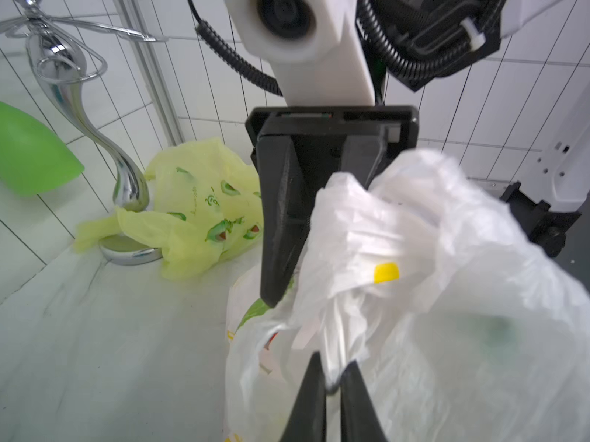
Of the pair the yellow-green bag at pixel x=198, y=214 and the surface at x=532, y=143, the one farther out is the surface at x=532, y=143.
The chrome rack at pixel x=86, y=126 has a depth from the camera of 37.9cm.
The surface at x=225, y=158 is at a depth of 48.6cm.
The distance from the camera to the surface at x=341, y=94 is 12.1cm.
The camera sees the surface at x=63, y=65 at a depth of 33.3cm.
